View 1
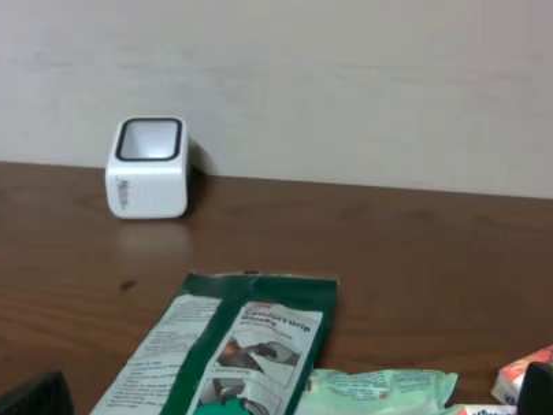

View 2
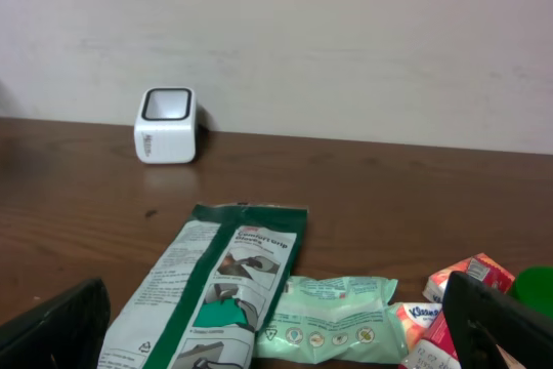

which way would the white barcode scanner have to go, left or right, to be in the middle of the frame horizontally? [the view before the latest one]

Right

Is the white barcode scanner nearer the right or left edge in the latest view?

Left

